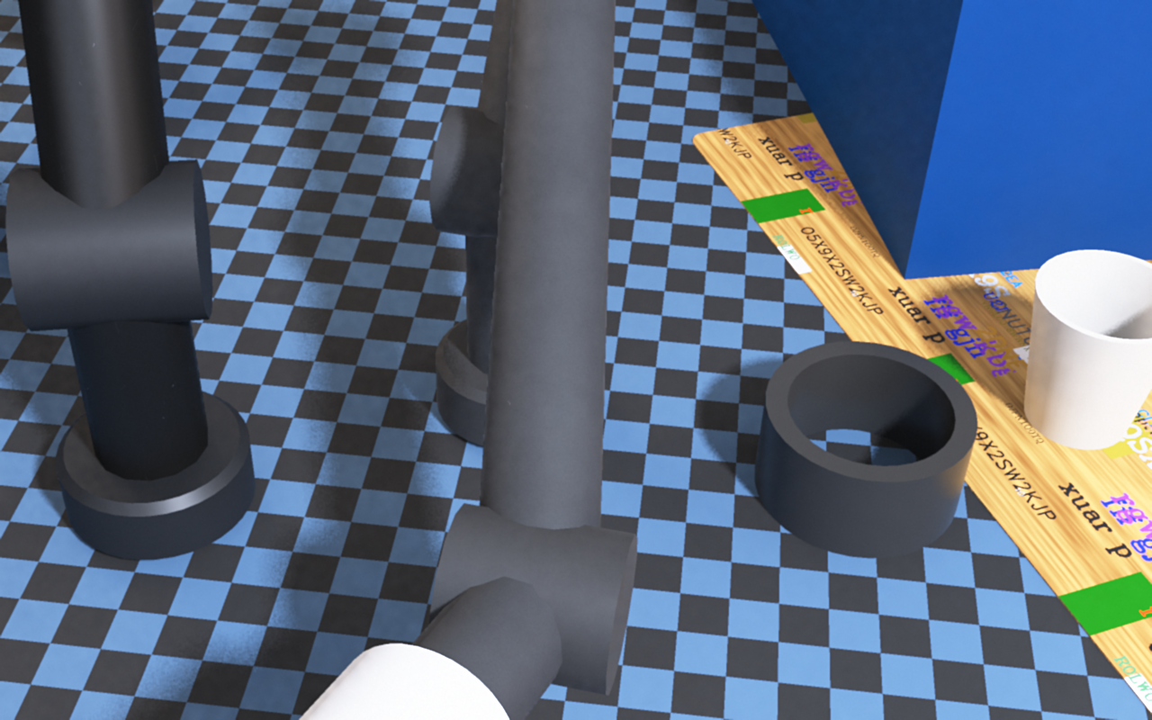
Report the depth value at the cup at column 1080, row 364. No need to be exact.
0.73 m.
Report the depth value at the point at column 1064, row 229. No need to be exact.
0.86 m.
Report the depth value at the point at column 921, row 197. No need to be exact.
0.83 m.
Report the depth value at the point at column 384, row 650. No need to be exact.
0.47 m.
